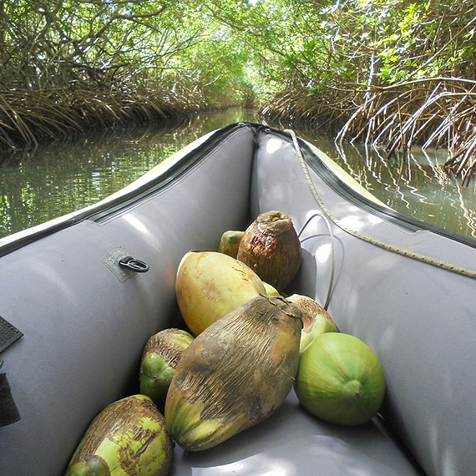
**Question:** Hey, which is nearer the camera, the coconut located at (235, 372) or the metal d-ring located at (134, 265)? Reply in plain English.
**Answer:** From the camera's viewpoint, the closer of the coconut located at (235, 372) and the metal d-ring located at (134, 265) is the coconut.

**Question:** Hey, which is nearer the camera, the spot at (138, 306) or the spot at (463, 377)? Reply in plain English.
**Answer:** From the camera's viewpoint, the closer of the spot at (138, 306) and the spot at (463, 377) is the spot at (463, 377).

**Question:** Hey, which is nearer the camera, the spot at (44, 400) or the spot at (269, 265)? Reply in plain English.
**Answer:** From the camera's viewpoint, the closer of the spot at (44, 400) and the spot at (269, 265) is the spot at (44, 400).

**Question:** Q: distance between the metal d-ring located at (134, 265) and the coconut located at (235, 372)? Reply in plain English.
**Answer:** The distance of the metal d-ring located at (134, 265) from the coconut located at (235, 372) is about 30.9 centimetres.

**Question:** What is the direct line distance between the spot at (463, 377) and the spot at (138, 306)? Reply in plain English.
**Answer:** Going straight from the spot at (463, 377) to the spot at (138, 306) covers 57.6 centimetres.

